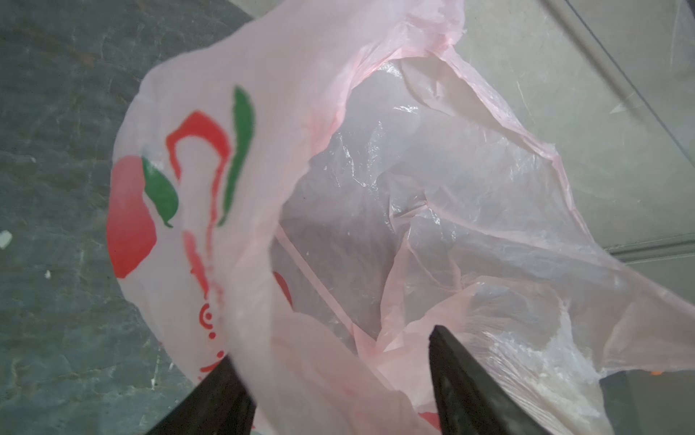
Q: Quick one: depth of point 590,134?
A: It's about 15.6 inches away.
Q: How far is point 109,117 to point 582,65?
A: Approximately 21.4 inches.
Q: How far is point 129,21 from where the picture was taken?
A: It's about 10.1 inches away.
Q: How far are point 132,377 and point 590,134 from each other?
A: About 25.1 inches.
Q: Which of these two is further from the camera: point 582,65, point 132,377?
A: The more distant is point 582,65.
